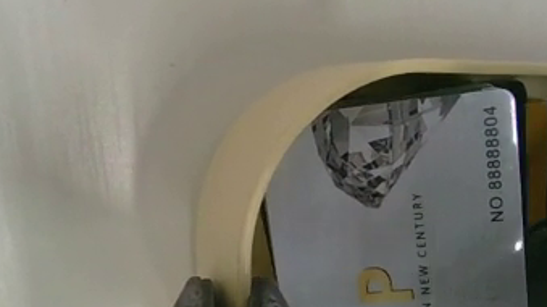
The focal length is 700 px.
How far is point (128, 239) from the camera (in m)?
0.162
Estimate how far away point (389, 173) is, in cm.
14.7
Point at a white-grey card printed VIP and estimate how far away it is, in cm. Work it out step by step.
Location: (396, 185)
Opposite edges: (276, 272), (523, 258)
Size in the image = sqrt((523 - 276)**2 + (272 - 258)**2) = 247 px
True size ~ 5.2 cm
Distance from the camera = focal length * true size / size in the image = 700 * 5.2 / 247 = 14.7 cm
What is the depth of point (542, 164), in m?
0.178
